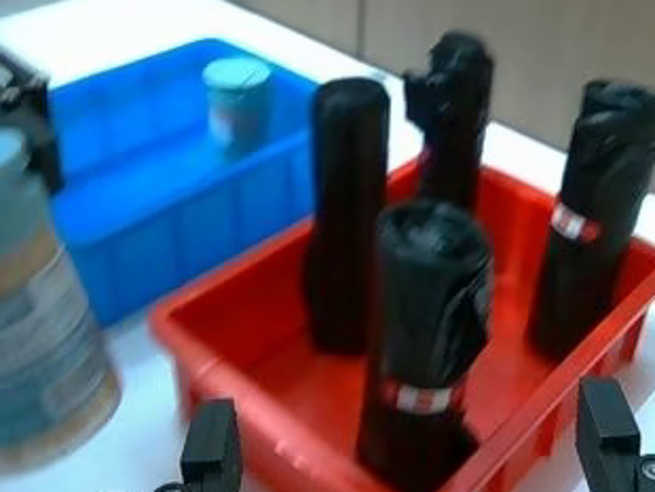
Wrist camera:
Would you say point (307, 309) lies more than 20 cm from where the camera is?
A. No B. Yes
B
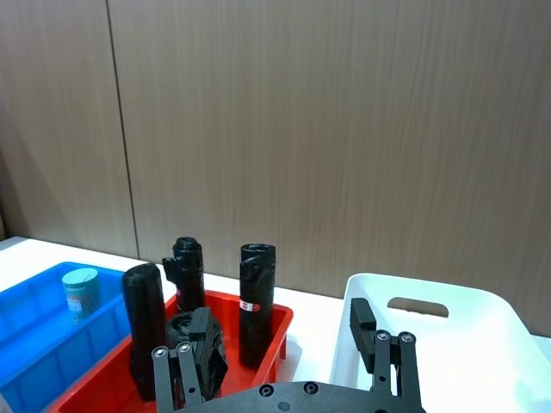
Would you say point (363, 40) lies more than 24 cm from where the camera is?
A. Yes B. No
A
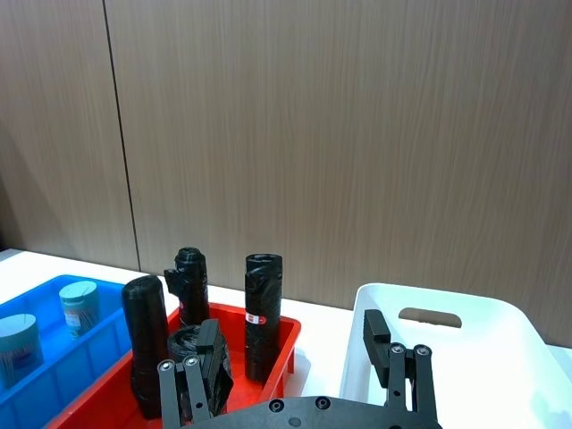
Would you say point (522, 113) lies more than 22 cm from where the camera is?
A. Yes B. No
A
